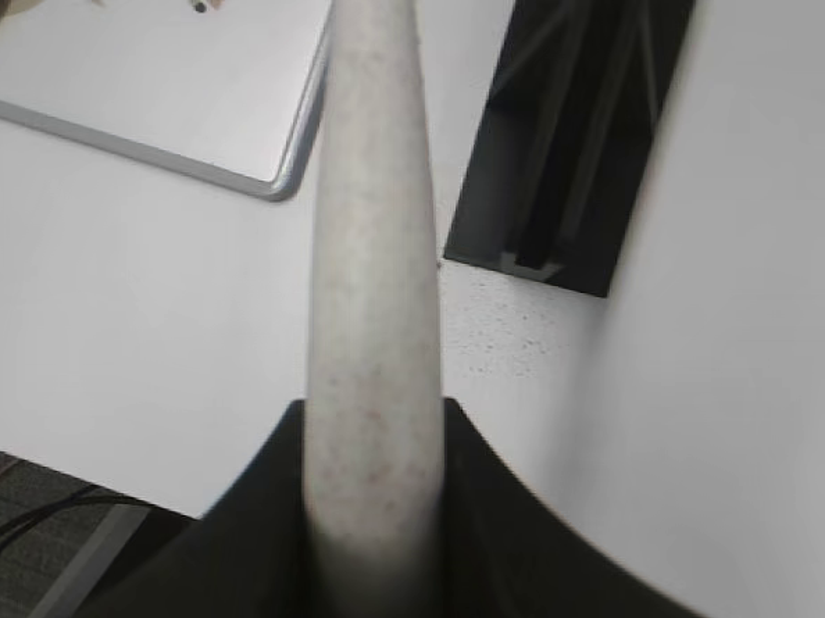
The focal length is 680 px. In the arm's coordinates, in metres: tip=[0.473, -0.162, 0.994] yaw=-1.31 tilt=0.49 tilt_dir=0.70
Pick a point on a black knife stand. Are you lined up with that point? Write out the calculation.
Black knife stand: pixel (568, 140)
Where the gripper would land: (376, 450)
Gap right in the picture ≈ 0.040 m
Gap up in the picture ≈ 0.077 m
Picture right, in the arm's axes = (cos(yaw), sin(yaw)) = (cos(-1.31), sin(-1.31)) = (0.258, -0.966)
Picture up, in the arm's axes = (-sin(yaw), cos(yaw)) = (0.966, 0.258)
Move = gap right × picture right + gap up × picture up = 0.040 × (0.258, -0.966) + 0.077 × (0.966, 0.258) = (0.085, -0.019) m
Goal = tip + move = (0.473, -0.162) + (0.085, -0.019) = (0.558, -0.181) m
Length of the move = √(0.085² + (-0.019)²) = 0.087 m
Lined up (within 0.02 m)? 0.087 ≥ 0.02, so no
